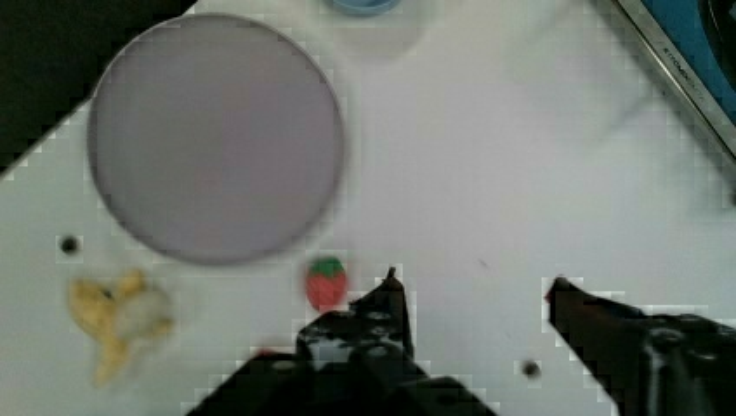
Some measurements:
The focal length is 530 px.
If you stretched a string from the point at (162, 103) straight to the point at (370, 373), how long would it be?
A: 21.7 cm
B: 14.7 cm
C: 32.2 cm
D: 47.6 cm
D
Can you tell if the point at (641, 390) is more than 28 cm away from the camera?
A: Yes
B: No
B
Is the camera closer to the point at (618, 325) than to the point at (162, 103)?
A: Yes
B: No
A
what is distance of the point at (233, 45) to the camera
A: 51.6 cm
B: 24.3 cm
C: 109.4 cm
A
